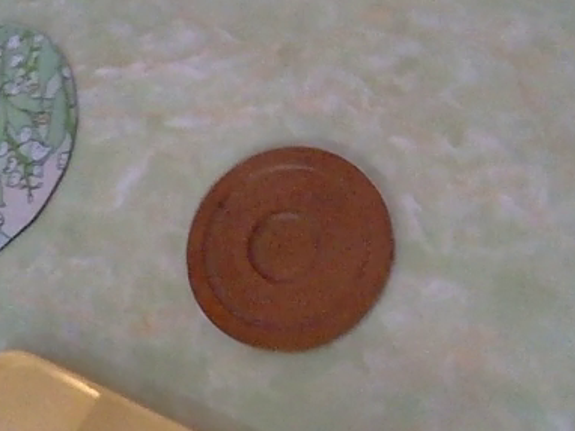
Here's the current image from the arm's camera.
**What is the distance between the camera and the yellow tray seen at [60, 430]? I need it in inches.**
12.3

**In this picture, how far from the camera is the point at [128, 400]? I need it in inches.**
11.7

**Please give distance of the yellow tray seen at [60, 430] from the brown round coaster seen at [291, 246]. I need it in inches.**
6.4

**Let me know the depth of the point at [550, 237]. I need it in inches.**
11.0

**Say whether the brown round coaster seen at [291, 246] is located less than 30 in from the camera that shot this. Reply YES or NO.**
YES

